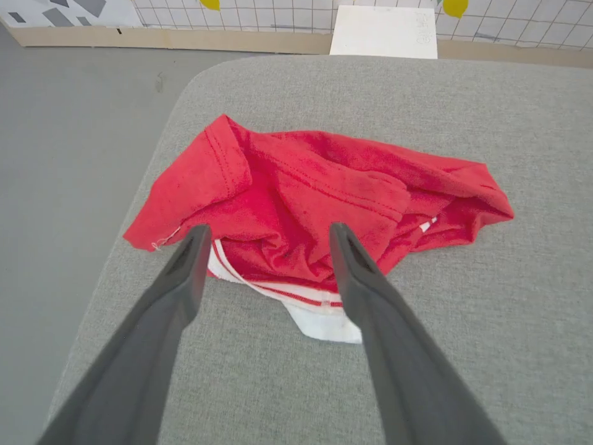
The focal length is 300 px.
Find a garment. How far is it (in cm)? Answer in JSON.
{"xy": [310, 198], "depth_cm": 18.2}
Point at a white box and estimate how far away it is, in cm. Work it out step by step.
Pixel: (383, 31)
Edges: (334, 30), (435, 33)
Apparent span = √((435 − 334)² + (33 − 30)²) = 101 px
True span ≈ 21.6 cm
Depth = focal length × true span ÷ apparent span = 300 × 21.6 ÷ 101 = 64.2 cm
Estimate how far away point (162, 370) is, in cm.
6.6
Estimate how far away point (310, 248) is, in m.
0.181
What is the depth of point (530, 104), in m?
0.256
